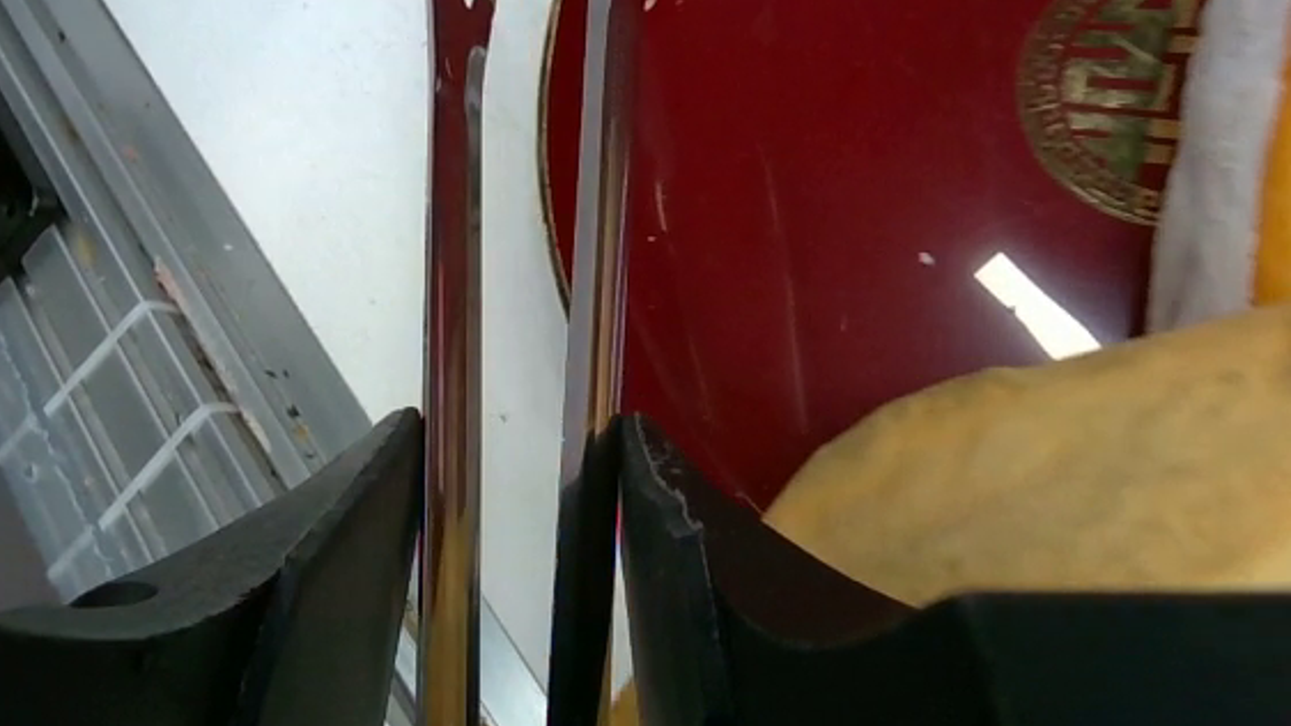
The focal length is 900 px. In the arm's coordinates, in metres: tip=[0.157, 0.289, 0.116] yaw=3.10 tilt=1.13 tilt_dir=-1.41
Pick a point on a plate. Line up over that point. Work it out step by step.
Plate: pixel (855, 118)
Where the gripper would land: (518, 437)
Offset right in the picture ≈ 0.049 m
Offset up in the picture ≈ 0.087 m
Picture right, in the arm's axes = (cos(yaw), sin(yaw)) = (cos(3.10), sin(3.10)) = (-0.999, 0.042)
Picture up, in the arm's axes = (-sin(yaw), cos(yaw)) = (-0.042, -0.999)
Move = offset right * picture right + offset up * picture up = 0.049 * (-0.999, 0.042) + 0.087 * (-0.042, -0.999) = (-0.053, -0.085) m
New position = tip + move = (0.157, 0.289) + (-0.053, -0.085) = (0.104, 0.204) m
Distance to move = sqrt((-0.053)^2 + (-0.085)^2) = 0.100 m
Lined up to begin with (within 0.02 m)? 0.100 >= 0.02, so no
